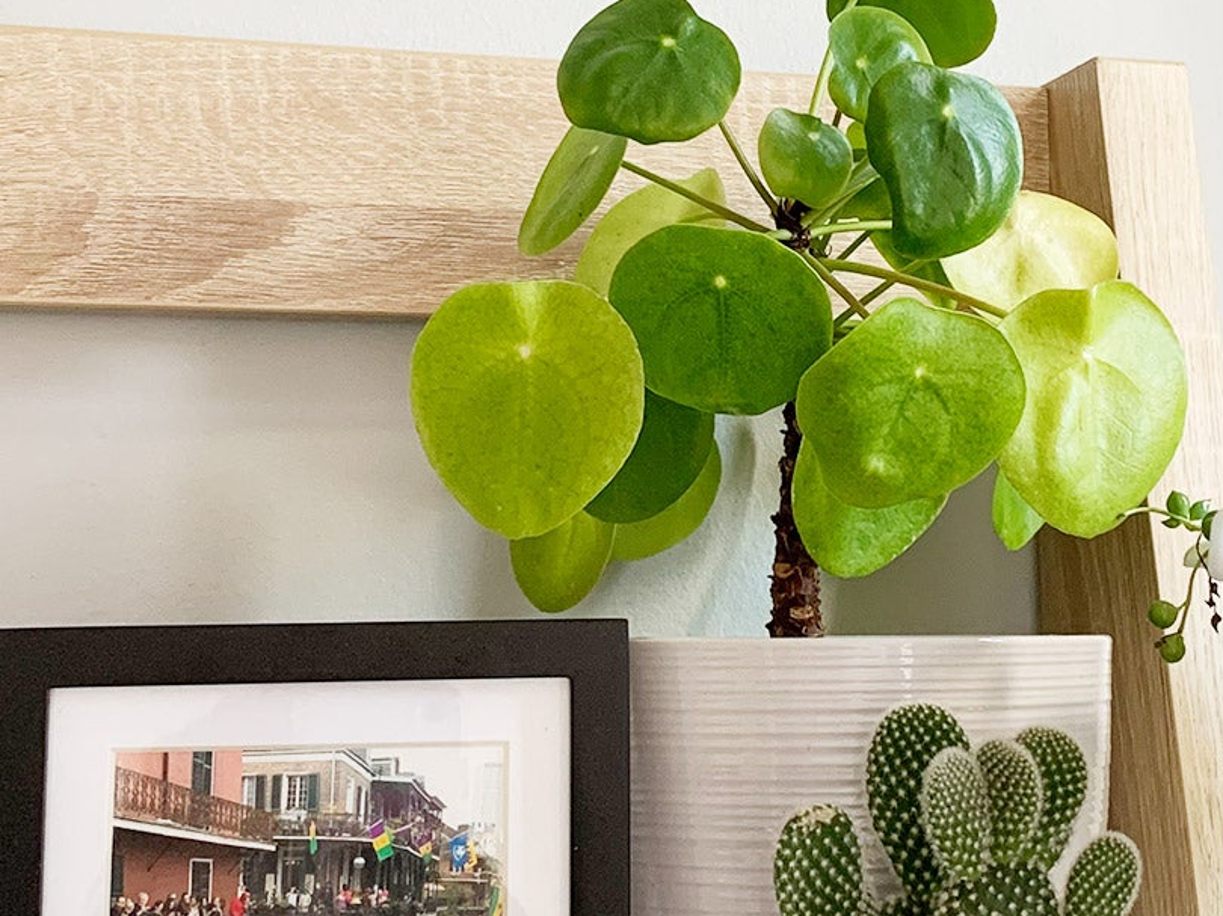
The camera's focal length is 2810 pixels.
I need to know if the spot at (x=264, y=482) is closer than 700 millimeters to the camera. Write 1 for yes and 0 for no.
0
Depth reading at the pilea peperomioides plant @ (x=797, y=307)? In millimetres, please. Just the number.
762
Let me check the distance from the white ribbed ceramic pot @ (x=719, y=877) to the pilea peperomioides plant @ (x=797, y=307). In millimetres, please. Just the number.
158
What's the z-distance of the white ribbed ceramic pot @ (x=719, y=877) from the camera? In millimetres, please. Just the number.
773
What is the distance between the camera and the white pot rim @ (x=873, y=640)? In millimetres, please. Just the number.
768
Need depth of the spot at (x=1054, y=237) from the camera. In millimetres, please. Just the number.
847
